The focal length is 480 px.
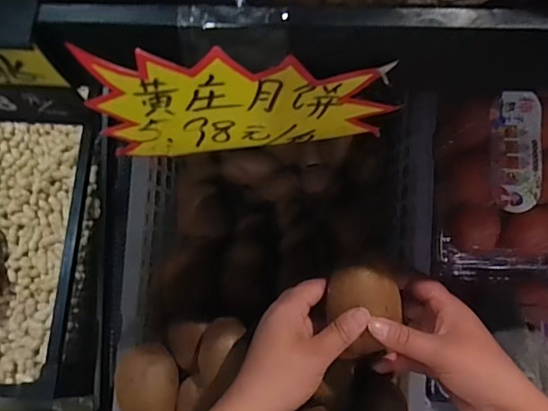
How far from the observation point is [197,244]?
0.521 meters

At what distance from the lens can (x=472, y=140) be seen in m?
0.536

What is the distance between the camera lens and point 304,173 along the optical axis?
0.637 metres

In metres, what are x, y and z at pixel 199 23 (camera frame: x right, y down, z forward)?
(-0.031, -0.075, 0.199)

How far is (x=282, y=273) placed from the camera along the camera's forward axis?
0.478m

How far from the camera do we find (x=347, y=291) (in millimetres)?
371

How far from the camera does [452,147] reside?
0.547 meters

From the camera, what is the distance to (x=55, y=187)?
72.9cm

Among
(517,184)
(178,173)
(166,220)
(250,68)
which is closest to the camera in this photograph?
(250,68)

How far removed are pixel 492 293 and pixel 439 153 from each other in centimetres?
16.3

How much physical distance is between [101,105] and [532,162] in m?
0.463

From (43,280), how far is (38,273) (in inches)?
0.45

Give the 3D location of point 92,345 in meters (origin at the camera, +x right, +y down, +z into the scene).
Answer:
(-0.262, 0.202, 0.700)

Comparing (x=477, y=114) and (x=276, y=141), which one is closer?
(x=276, y=141)

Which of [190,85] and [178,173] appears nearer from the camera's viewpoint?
[190,85]

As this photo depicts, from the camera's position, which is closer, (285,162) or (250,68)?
(250,68)

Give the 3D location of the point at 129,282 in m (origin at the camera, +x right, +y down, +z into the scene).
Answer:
(-0.152, 0.081, 0.513)

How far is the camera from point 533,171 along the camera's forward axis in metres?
0.524

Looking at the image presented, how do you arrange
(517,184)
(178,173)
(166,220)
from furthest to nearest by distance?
(178,173) → (166,220) → (517,184)

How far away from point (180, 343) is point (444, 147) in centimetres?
35.8

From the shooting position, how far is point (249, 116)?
10.02 inches

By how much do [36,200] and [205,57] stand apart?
615mm

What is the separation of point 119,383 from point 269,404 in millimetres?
202
